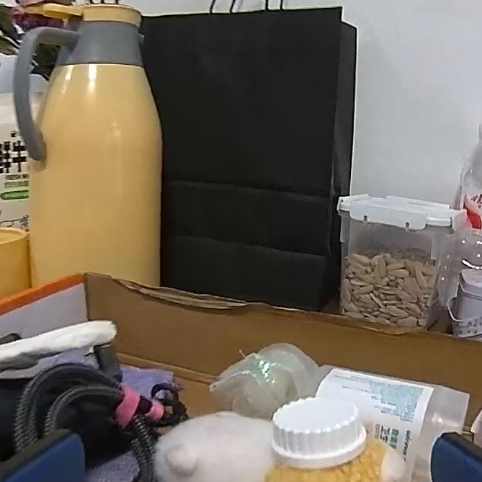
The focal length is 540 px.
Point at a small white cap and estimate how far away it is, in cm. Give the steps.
Position in the image: (315, 431)
Edges: (273, 433), (366, 433)
Apparent size = 366 - 273 = 93 px
True size ≈ 3.9 cm
Distance = focal length × true size / apparent size = 540 × 3.9 / 93 = 22.6 cm
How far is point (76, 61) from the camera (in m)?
0.451
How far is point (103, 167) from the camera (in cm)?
47.0
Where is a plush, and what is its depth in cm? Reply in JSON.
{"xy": [212, 463], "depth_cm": 23.0}
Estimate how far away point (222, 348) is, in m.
0.385
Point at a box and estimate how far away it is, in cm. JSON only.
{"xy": [176, 330], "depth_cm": 39.5}
